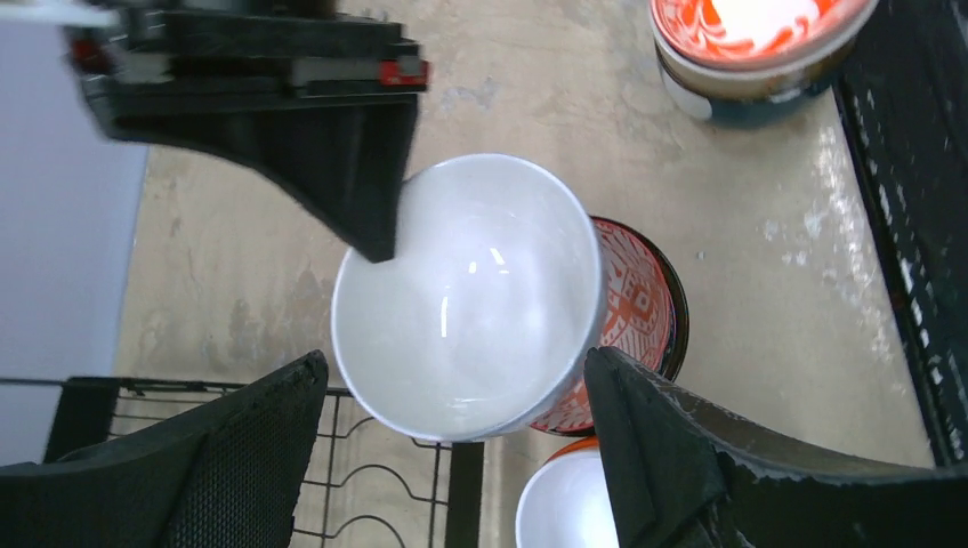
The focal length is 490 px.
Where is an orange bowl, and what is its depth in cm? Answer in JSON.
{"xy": [734, 34], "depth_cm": 29.8}
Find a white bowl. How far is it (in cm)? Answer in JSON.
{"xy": [468, 319], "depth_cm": 22.6}
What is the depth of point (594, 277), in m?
0.176
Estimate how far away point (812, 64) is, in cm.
25.7
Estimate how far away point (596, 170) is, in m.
0.373
